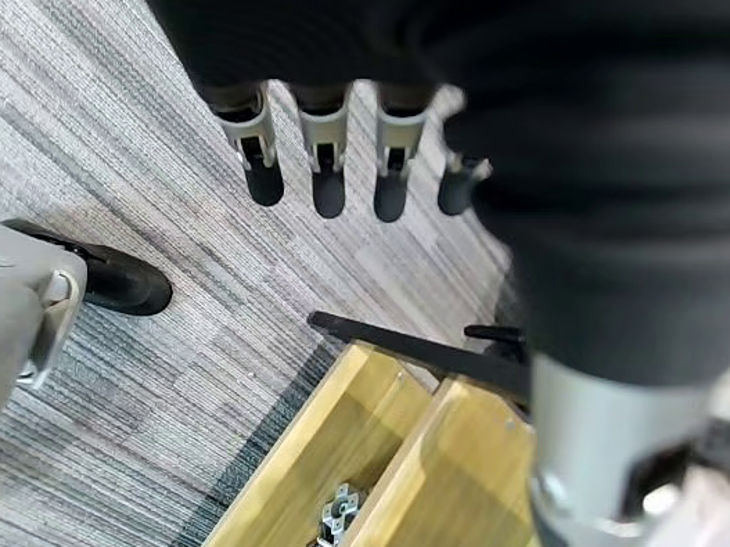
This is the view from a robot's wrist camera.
Camera distance of the spot at pixel (610, 503)?
A: 64 millimeters
B: 41 millimeters
C: 100 millimeters
D: 157 millimeters
A

Of the spot at pixel (461, 261) and the spot at pixel (305, 39), which one is farther from the camera?
A: the spot at pixel (305, 39)
B: the spot at pixel (461, 261)
B

Who is nearer to the camera, the spot at pixel (567, 367) or the spot at pixel (189, 443)?
A: the spot at pixel (567, 367)
B: the spot at pixel (189, 443)
A

For this image, is the camera closer to the spot at pixel (338, 417) or not, when compared with the spot at pixel (274, 193)?
A: No
B: Yes
A

Distance from the spot at pixel (305, 39) to the spot at pixel (567, 367)?
A: 32 millimeters
B: 65 millimeters
C: 46 millimeters
D: 23 millimeters
B

Roughly how far is the spot at pixel (274, 193) from the spot at pixel (189, 443) in the actual scene?
A: 247 millimeters
B: 485 millimeters
C: 950 millimeters
B

